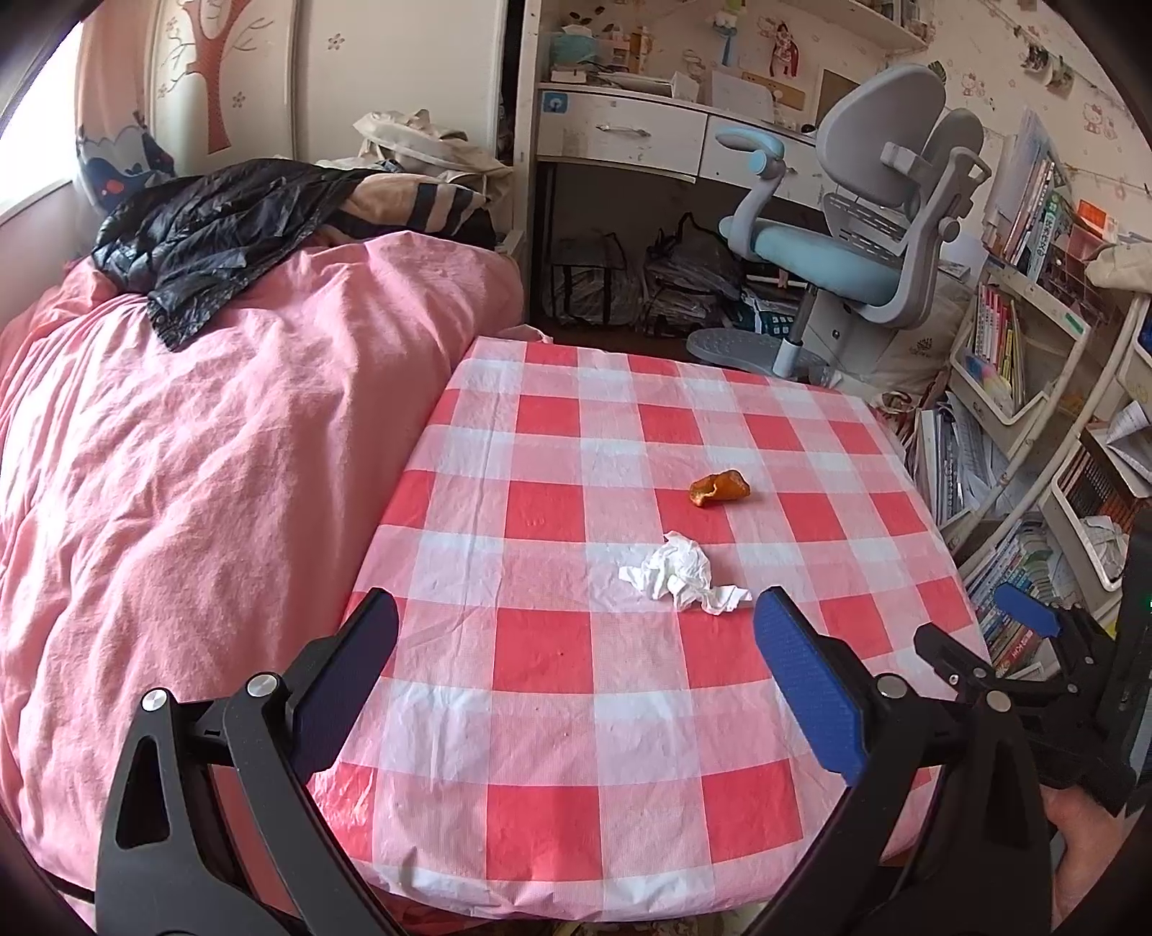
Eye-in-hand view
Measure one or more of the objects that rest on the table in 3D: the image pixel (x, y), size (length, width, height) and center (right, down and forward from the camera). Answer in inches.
- crumpled white tissue: [680, 568], [2.7, 2.0, 0.7], [2.7, 2.9, 10.6] in
- brown orange peel: [730, 485], [1.9, 0.7, 0.7], [4.4, 0.7, 13.1] in

